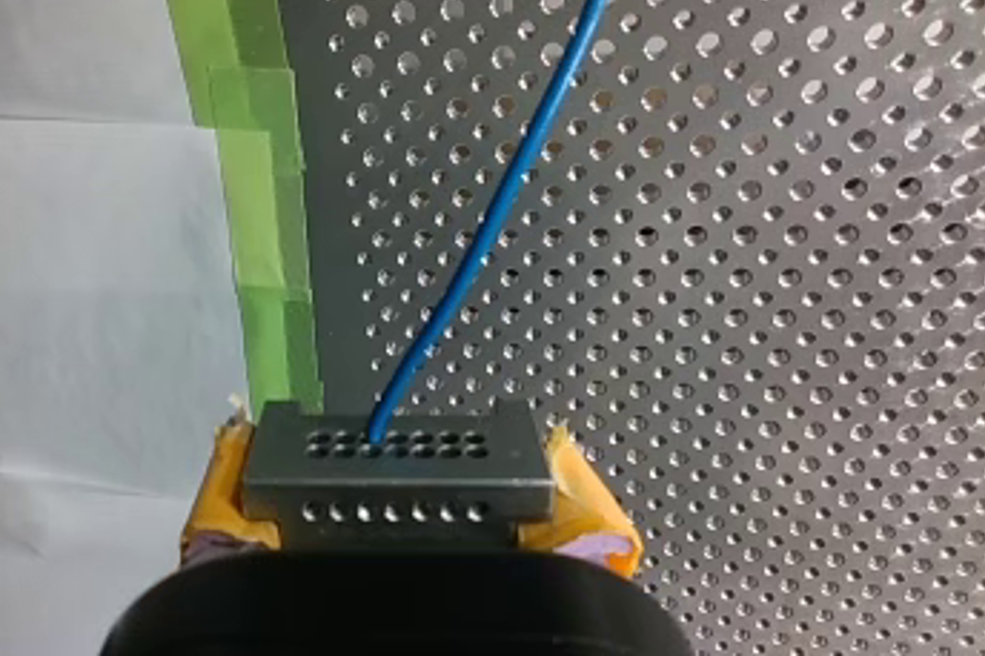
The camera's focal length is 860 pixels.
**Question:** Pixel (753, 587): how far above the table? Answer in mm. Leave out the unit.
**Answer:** 0

